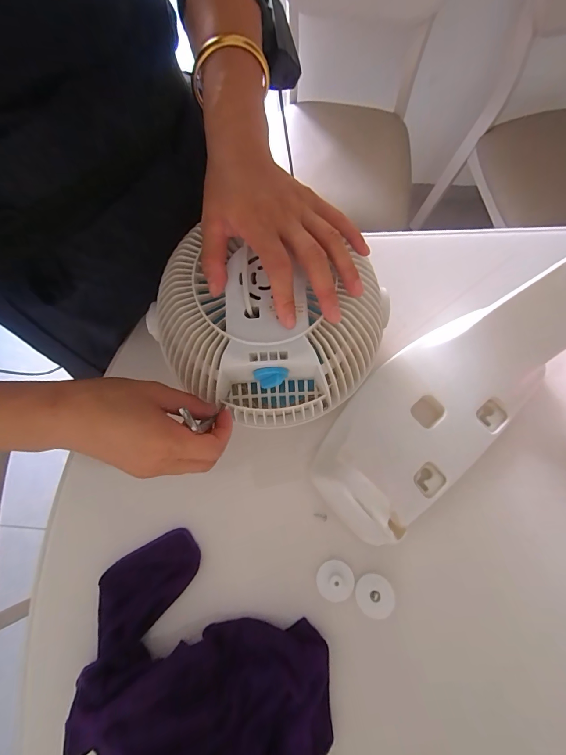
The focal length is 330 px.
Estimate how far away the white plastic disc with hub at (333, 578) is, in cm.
31.6
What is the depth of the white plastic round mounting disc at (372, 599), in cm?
30.8
